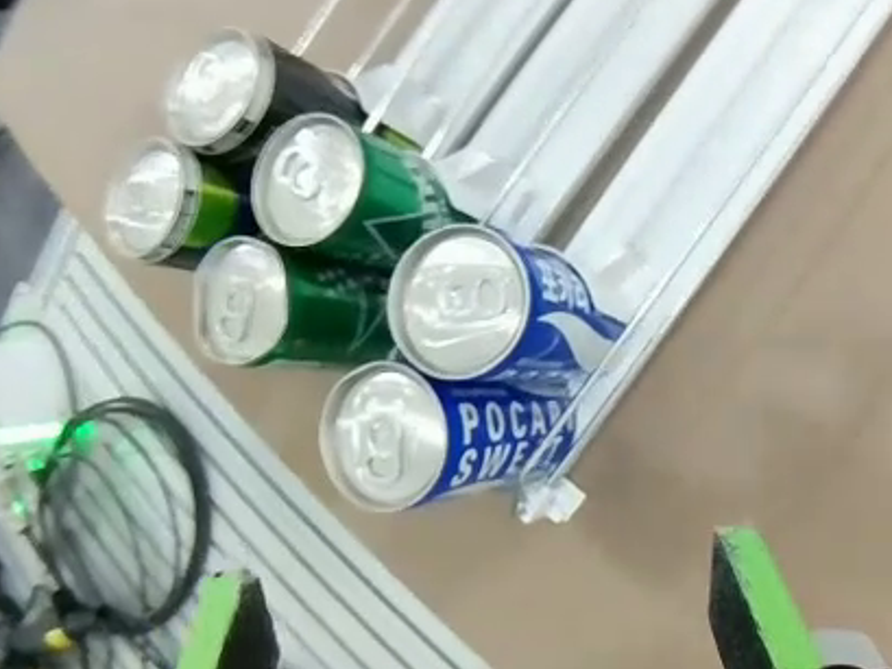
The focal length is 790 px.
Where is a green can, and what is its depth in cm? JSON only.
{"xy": [269, 306], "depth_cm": 28.5}
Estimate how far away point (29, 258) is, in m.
1.911
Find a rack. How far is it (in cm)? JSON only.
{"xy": [559, 33], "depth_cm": 39.5}
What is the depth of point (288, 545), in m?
0.621
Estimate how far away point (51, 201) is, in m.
1.891
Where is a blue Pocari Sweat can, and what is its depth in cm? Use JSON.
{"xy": [487, 306], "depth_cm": 25.5}
